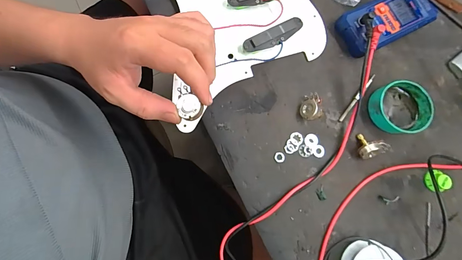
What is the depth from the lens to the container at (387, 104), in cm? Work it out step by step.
Edge pixels: (366, 107), (434, 107)
Actual size across the line of sight ≈ 8.0 cm
Size in pixels = 434 - 366 = 68 px
Focal length ≈ 270 px
Distance from the camera = focal length * actual size / size in pixels = 270 * 8.0 / 68 = 31.8 cm
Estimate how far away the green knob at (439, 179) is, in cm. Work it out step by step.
Edge pixels: (423, 180), (452, 180)
Actual size across the line of sight ≈ 3.4 cm
Size in pixels = 452 - 423 = 29 px
Distance from the camera = focal length * actual size / size in pixels = 270 * 3.4 / 29 = 31.7 cm
